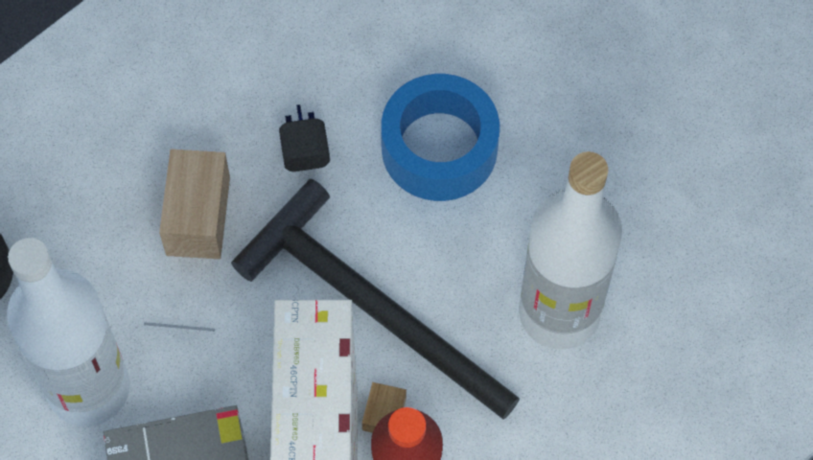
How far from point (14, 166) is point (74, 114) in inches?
3.02

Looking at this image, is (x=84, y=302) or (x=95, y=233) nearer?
(x=84, y=302)

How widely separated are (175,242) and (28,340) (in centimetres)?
24.5

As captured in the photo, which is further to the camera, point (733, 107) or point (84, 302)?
point (733, 107)

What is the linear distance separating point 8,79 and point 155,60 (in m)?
0.14

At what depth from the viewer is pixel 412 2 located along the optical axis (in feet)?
6.17

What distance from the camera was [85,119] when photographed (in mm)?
1827

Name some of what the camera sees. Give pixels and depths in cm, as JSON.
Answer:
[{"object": "block", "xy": [382, 403], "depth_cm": 168.7}]

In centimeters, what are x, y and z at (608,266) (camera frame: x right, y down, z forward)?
(16.9, 3.1, 158.2)

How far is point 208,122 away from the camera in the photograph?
1.83 meters

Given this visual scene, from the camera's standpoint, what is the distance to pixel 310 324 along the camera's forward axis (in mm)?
1494

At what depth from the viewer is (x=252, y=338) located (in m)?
1.74

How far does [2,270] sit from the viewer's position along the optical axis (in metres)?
1.73

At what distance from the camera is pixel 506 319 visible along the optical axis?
68.63 inches

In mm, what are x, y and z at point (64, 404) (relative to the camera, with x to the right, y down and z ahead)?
(-298, 153, 1649)

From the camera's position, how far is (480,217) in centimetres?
178.5

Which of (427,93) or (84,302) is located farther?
(427,93)

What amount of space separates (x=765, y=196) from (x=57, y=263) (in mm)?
670
